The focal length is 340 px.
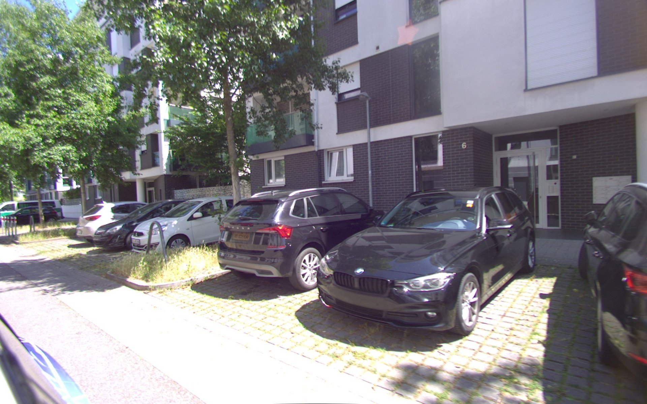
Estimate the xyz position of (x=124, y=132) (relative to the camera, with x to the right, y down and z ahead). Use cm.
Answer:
(-924, -318, 1600)

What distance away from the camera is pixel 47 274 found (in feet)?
25.1

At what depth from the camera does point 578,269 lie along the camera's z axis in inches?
213

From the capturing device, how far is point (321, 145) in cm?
1296

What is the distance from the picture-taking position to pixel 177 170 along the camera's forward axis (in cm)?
2198

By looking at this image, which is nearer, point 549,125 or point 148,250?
point 148,250

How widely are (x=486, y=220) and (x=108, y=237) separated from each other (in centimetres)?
1006

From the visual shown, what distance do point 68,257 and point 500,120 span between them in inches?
509

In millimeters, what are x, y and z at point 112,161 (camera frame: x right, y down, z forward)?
(-9854, -1847, 16047)

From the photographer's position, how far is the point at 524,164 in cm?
1430

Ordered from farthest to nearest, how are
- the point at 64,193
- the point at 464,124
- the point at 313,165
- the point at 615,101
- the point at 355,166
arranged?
the point at 64,193
the point at 313,165
the point at 355,166
the point at 464,124
the point at 615,101

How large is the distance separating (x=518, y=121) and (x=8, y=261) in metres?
15.3

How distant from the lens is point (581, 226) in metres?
9.46

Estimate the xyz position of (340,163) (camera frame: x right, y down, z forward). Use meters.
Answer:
(0.84, -1.41, 12.95)

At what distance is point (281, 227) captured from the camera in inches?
190

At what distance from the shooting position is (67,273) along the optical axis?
25.9ft

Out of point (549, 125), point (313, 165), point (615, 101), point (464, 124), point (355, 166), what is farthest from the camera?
point (313, 165)

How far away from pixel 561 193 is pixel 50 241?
19337 mm

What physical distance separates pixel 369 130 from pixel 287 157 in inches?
165

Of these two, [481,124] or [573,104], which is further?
[481,124]

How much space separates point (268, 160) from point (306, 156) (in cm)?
244

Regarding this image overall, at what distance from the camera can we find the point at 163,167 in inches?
861

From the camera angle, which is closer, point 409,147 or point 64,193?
point 409,147
